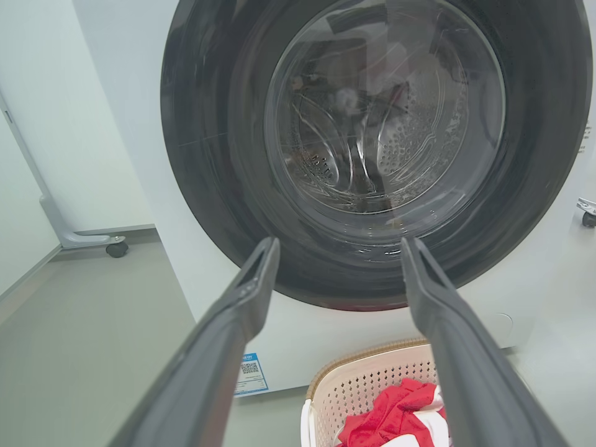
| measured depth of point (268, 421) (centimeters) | 57 |
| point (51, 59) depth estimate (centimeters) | 97 |
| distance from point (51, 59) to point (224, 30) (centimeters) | 99 |
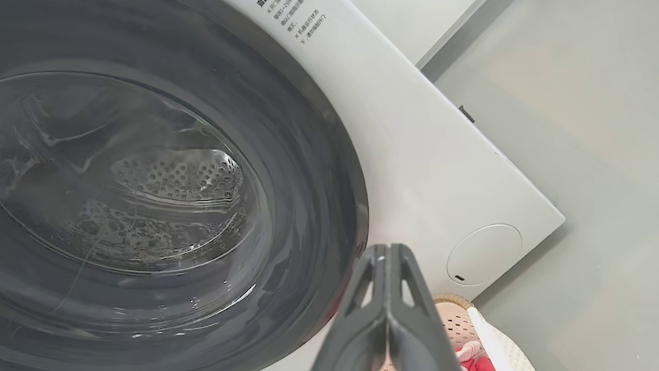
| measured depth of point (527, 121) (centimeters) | 75 |
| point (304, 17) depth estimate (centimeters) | 36 |
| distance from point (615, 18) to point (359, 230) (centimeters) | 66 |
